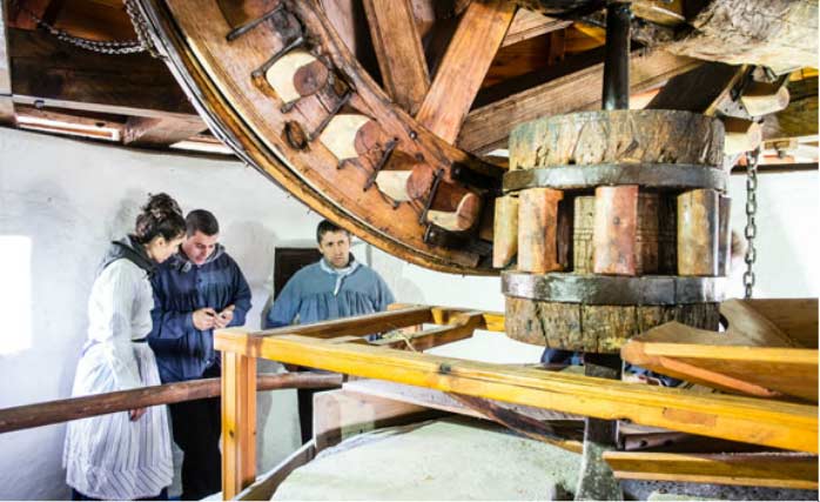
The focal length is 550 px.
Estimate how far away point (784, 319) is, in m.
1.05
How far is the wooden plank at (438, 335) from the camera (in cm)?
184.5
